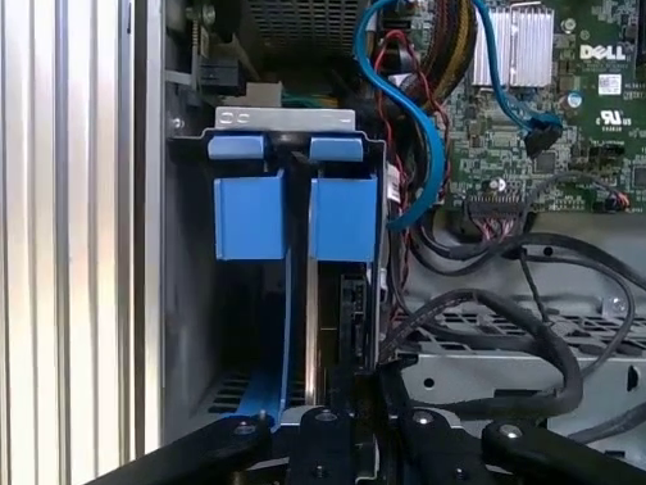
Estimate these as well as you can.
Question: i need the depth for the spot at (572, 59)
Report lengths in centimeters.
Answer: 28.9

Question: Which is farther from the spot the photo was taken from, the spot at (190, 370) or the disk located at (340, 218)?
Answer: spot at (190, 370)

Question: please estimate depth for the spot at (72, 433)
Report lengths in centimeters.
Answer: 32.0

